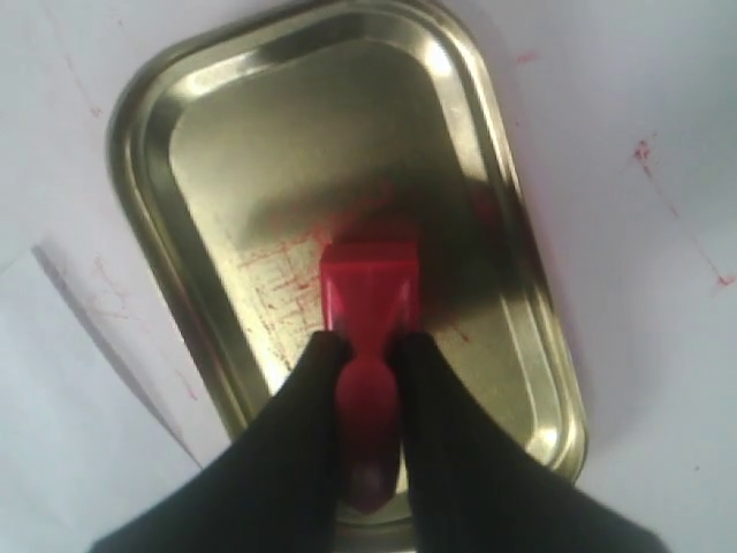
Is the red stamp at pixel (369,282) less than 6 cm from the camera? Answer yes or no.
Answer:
No.
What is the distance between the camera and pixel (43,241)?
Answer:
14.2 cm.
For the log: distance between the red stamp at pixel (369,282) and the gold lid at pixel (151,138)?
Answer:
6.2 cm.
